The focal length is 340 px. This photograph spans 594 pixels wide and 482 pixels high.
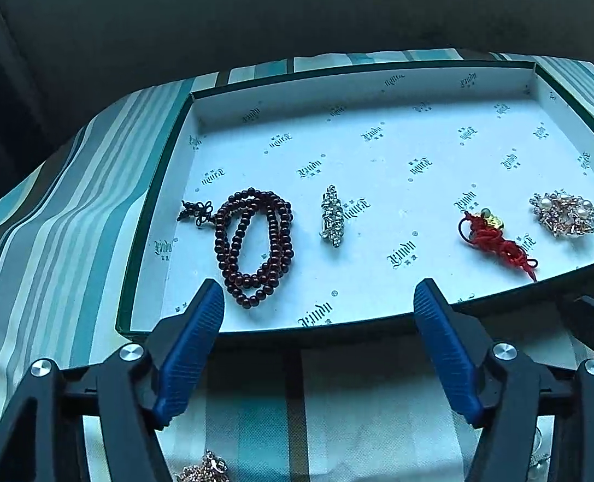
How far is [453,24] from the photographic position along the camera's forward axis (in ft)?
1.730

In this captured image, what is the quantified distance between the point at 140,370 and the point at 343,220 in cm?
15.6

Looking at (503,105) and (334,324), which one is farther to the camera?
(503,105)

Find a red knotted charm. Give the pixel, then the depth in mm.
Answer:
(495, 244), 167 mm

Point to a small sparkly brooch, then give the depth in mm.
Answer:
(332, 215), 199 mm

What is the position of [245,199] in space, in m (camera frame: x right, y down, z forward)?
(-0.034, -0.027, 0.220)

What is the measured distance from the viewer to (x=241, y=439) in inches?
5.58

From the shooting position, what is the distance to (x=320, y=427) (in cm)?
14.1

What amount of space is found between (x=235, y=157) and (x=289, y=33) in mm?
446

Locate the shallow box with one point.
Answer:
(593,154)

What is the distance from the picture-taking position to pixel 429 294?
101mm

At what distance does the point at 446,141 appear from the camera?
0.233 metres

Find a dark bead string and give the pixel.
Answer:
(254, 247)

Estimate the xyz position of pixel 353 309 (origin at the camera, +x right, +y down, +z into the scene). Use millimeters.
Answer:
(29, 36, 172)

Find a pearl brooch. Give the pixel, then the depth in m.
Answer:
[563, 214], 0.168 m

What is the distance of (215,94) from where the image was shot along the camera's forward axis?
0.883 feet

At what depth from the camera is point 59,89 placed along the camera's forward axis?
23.32 inches

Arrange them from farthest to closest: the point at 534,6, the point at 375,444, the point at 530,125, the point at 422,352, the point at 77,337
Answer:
the point at 534,6, the point at 530,125, the point at 77,337, the point at 422,352, the point at 375,444

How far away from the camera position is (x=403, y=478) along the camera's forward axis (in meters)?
0.119

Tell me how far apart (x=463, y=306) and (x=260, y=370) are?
10.2cm

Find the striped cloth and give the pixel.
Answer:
(46,230)

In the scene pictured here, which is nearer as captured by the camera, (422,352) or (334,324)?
(334,324)

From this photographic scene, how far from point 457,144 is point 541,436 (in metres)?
0.210
